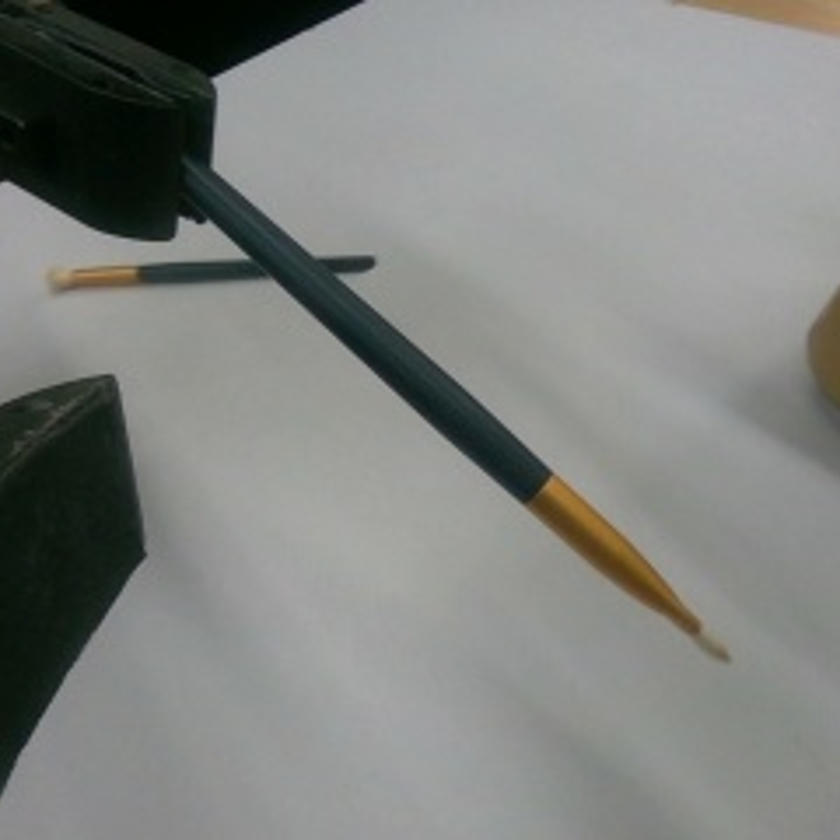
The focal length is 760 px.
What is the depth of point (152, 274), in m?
0.334
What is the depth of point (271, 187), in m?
0.375
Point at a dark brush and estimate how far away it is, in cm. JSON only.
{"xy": [421, 383], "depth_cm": 12.2}
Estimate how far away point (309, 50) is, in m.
0.477
